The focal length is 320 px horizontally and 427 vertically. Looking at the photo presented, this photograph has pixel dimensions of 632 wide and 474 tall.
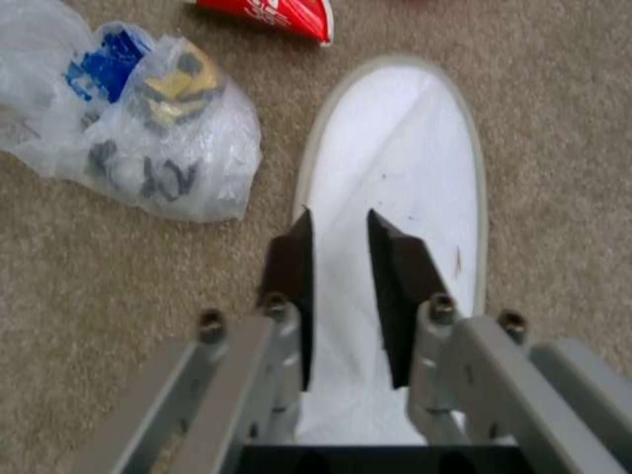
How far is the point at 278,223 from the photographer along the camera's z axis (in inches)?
7.56

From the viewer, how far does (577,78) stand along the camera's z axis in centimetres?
23.3

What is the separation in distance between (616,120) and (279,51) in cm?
24.1

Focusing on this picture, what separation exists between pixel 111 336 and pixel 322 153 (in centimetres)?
14.3

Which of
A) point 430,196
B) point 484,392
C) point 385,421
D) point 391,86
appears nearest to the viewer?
point 484,392

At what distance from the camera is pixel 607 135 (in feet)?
0.72

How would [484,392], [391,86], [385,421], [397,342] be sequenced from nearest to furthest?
1. [484,392]
2. [397,342]
3. [385,421]
4. [391,86]

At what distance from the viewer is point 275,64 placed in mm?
227

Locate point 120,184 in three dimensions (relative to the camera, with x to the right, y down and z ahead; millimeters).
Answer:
(-102, -21, 165)

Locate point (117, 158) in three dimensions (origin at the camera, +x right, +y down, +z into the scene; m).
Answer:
(-0.101, -0.030, 0.161)

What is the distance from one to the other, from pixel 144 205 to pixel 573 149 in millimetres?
272

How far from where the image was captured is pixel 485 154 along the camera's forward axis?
0.21 meters

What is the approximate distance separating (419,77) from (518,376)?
0.19 metres

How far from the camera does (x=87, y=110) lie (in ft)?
0.52

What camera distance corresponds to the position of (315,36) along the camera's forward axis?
206 millimetres

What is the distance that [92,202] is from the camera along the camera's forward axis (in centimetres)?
19.1

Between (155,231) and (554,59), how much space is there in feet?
0.97

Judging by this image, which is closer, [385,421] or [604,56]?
[385,421]

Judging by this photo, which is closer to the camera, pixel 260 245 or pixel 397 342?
pixel 397 342

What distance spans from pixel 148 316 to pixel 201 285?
0.03 m

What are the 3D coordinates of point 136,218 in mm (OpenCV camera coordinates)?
(-108, -8, 190)

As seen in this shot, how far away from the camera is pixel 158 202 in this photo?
171 millimetres

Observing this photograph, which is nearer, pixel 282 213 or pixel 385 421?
pixel 385 421
